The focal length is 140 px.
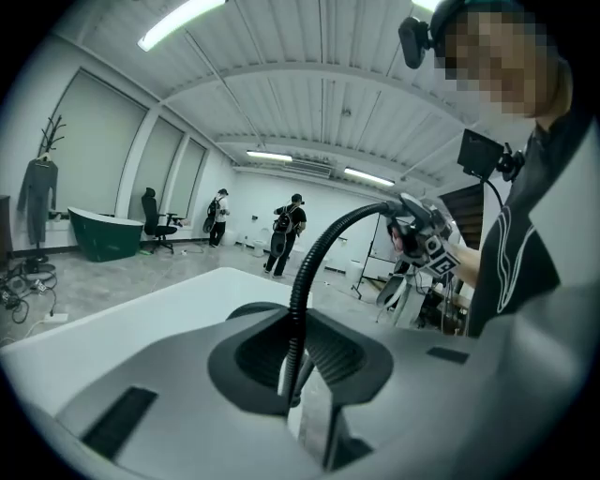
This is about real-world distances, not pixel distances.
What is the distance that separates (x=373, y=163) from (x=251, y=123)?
2.525 m

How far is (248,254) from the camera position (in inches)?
139.79

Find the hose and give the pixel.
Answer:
(306, 280)

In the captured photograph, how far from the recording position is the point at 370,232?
3.954 metres

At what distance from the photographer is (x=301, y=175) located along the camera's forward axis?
145.77 inches

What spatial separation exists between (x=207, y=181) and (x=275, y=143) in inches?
81.61

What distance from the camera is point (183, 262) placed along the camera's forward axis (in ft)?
6.321

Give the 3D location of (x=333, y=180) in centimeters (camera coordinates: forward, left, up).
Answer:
(389.4, -100.6, 173.8)

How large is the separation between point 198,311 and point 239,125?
330.0 centimetres

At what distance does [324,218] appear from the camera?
4.055 m

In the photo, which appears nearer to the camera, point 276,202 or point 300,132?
point 300,132

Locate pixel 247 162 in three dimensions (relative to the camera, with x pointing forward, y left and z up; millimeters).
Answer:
(4064, 1657, 2479)

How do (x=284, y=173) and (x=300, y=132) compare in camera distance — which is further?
(x=284, y=173)

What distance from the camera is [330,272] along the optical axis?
3871mm

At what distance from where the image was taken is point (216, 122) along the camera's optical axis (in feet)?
7.243

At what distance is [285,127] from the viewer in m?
2.246

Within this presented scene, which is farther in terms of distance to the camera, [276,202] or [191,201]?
[276,202]

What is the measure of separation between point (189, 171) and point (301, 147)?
8.735ft
